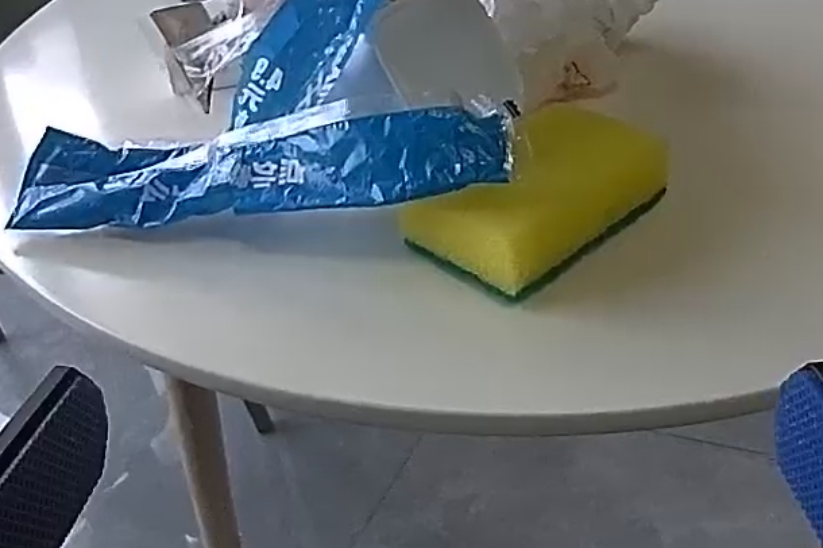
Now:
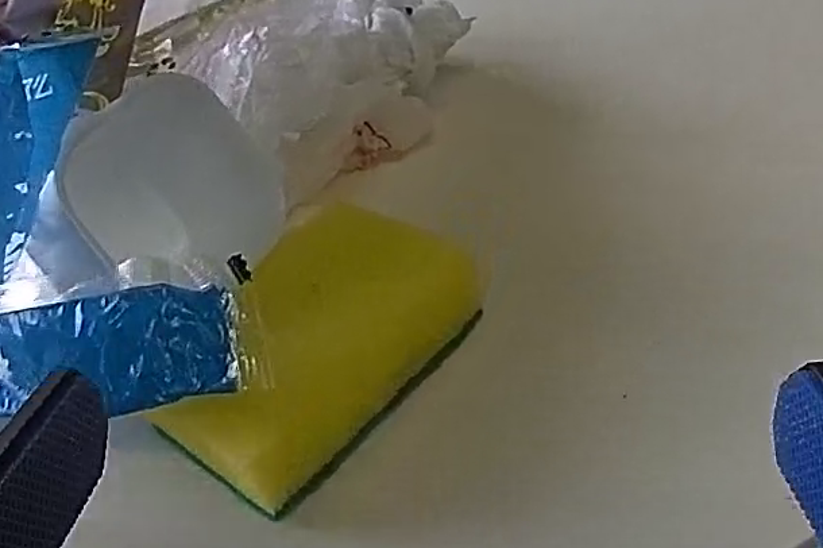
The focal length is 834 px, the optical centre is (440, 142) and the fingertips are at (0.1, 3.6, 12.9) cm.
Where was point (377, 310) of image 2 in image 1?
[598, 163]
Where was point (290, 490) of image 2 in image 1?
[529, 279]
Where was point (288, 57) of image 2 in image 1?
out of view
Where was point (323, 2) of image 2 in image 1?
out of view
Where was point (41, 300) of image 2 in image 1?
[352, 114]
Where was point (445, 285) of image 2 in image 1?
[644, 162]
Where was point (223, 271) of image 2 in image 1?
[500, 108]
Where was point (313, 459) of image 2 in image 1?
[548, 259]
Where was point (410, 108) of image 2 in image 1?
[607, 58]
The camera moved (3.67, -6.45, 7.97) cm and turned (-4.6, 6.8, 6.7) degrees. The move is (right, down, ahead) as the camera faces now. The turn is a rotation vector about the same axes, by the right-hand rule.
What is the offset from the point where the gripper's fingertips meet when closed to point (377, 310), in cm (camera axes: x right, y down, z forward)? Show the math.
Same point in image 1: (598, 163)
Lens distortion: small
Corrected for the turn = (598, 163) rotated by (4.6, -6.8, -6.7) degrees = (495, 84)
Parallax in y = 84 - 310 = -226 px
Pixels from centre = 84 - 142 = -58 px
Depth = (focal length × move down - pixels from centre × move ahead) / parallax = (834 × (-6.45) - (-58) × 7.97) / (-226) = (-5379.3 - (-462.26)) / (-226) = -4917.04 / (-226) = 21.8 cm
Right of the camera = (x - centre x) × depth / focal length = (377 - 440) × 21.8 / 834 = -1.6 cm
Down from the camera = (y - centre y) × depth / focal length = (310 - 142) × 21.8 / 834 = 4.4 cm
From the fingertips = (right, down, depth) - fingertips = (-1.6, 4.4, 21.8) - (0.1, 3.6, 12.9) = (-1.7, 0.8, 8.9) cm
Between the fingers? no
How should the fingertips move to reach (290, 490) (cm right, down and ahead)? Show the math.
Same point in image 1: (529, 279)
Lens distortion: too large to triangulate
Depth by eye ≈ 18.8 cm
Right of the camera ≈ -3.6 cm
Down from the camera ≈ 8.5 cm
From the fingertips = (right, down, depth) - fingertips = (-3.6, 8.5, 18.8) - (0.1, 3.6, 12.9) = (-3.7, 4.9, 5.9) cm
Between the fingers? no
